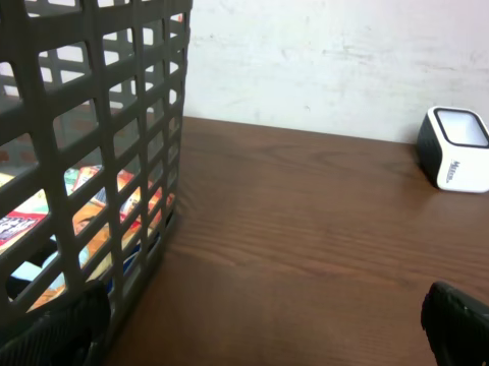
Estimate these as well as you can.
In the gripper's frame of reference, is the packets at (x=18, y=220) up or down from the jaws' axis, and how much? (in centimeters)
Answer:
Go 6.2 centimeters down.
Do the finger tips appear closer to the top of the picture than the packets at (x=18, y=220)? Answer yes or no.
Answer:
No.
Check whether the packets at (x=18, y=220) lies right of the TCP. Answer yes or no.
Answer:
No
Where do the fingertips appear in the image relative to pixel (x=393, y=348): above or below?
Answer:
In the image, the fingertips are above pixel (x=393, y=348).
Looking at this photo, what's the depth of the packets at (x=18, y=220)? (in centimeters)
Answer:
Somewhere near 24.8 centimeters.
